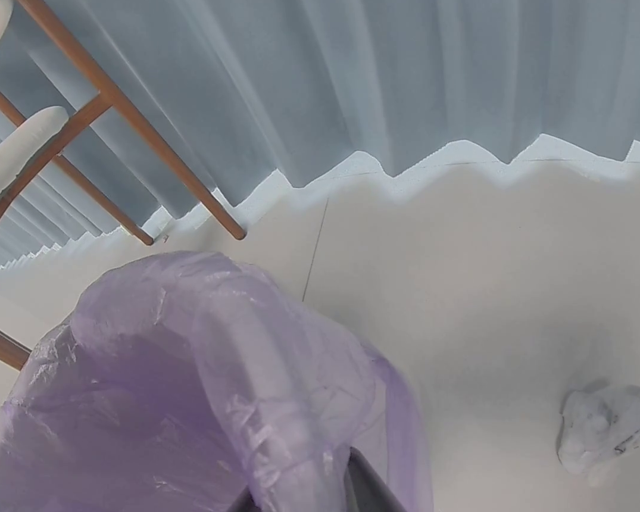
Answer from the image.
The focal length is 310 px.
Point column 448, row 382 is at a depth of 352 millimeters.
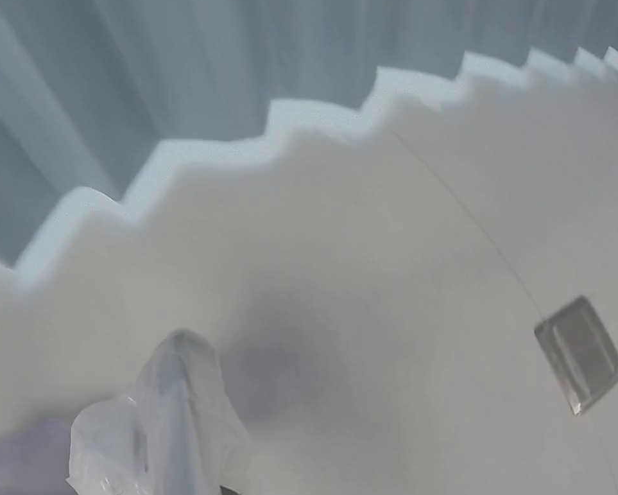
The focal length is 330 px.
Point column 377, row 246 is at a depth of 440 millimeters.
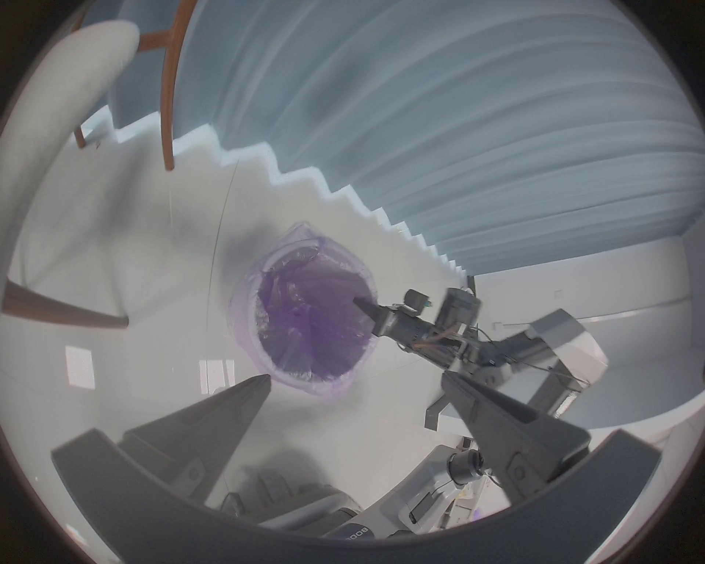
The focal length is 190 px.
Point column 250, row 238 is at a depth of 488 millimeters.
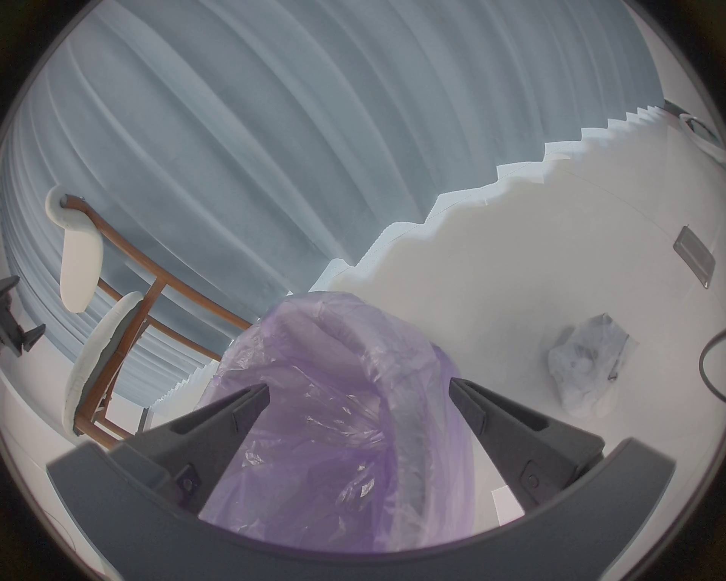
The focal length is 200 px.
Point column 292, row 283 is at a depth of 551 millimeters.
